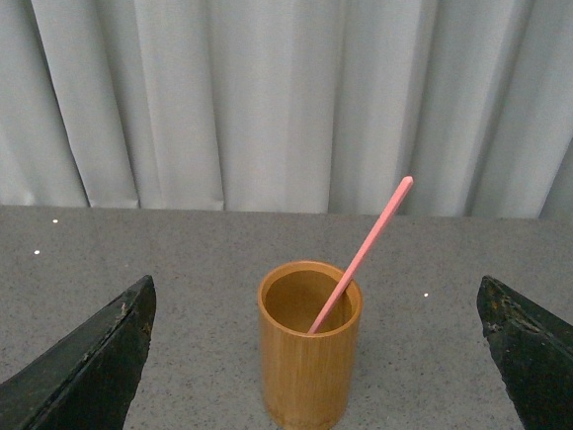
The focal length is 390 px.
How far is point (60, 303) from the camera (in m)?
0.468
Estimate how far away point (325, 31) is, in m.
0.503
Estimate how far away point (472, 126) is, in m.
0.573
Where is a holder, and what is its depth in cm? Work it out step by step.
Pixel: (308, 356)
Opposite edges: (261, 345), (356, 345)
Apparent span = 356 - 261 = 95 px
True span ~ 7.4 cm
Depth = focal length * true span / apparent span = 390 * 7.4 / 95 = 30.4 cm
